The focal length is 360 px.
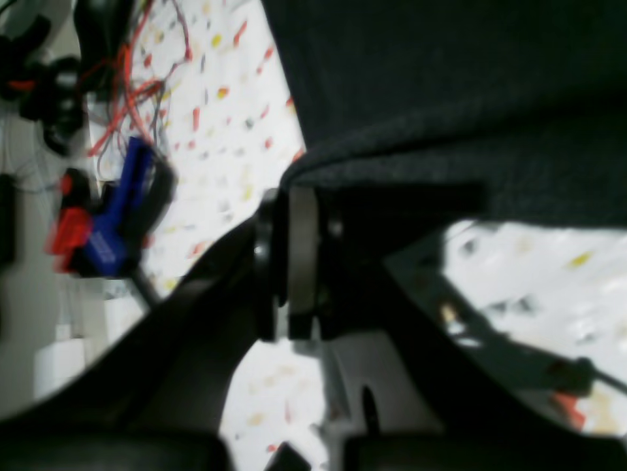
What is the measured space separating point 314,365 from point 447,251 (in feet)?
0.336

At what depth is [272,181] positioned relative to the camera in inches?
9.35

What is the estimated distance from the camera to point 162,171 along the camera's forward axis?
29.0 cm

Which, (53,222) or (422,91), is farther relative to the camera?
(53,222)

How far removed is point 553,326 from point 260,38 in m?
0.244

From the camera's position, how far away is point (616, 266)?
137 millimetres

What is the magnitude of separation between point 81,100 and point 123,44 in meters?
0.085

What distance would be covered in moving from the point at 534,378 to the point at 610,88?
11.6cm

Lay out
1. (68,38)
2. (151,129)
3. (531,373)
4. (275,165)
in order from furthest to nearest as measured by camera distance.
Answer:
(68,38) > (151,129) > (275,165) > (531,373)

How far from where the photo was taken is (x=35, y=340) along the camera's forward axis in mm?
456

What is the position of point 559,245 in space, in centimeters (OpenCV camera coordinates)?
(9.9, 0.4, 14.8)

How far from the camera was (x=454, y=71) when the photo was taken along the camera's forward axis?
6.87 inches

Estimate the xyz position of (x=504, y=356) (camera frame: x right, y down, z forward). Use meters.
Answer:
(0.082, 0.052, 0.155)

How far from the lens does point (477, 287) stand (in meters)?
0.164

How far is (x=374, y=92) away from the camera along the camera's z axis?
199mm

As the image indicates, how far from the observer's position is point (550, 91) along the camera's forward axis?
0.147 metres

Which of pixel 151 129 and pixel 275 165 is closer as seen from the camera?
pixel 275 165

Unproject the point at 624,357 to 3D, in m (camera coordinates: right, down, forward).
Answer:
(0.115, 0.045, 0.135)

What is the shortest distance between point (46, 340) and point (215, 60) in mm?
416

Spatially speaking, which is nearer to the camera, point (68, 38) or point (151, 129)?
point (151, 129)

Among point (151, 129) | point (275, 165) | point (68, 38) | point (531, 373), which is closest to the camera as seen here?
point (531, 373)

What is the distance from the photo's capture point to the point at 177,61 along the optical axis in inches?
12.25
